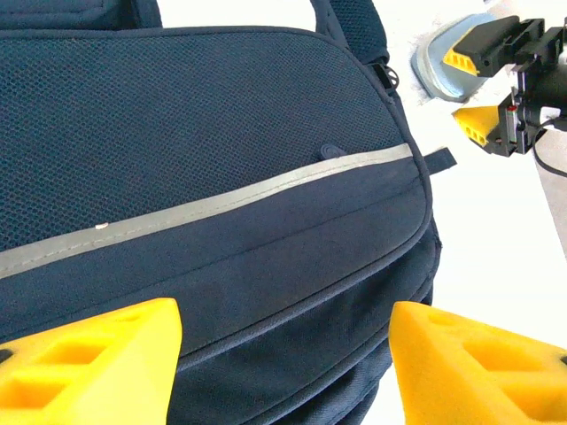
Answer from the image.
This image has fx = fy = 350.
### What 3D move, in the hand's own frame, puts the fingertips on the padded strap at (x=354, y=21)? A rough figure will do.
Right 54 mm / up 69 mm / forward 257 mm

### How far does the hand need to go straight ahead to be even with the student bag at (x=205, y=116)? A rough figure will do.
110 mm

### How far left/right must the TCP travel to sit in line with the student bag at (x=205, y=116)? A rough figure will do.
Left 43 mm

### Report the student bag at (x=205, y=116)'s offset above or below the gripper's aim line in the gripper's own frame. A rough figure will do.
Up 27 mm

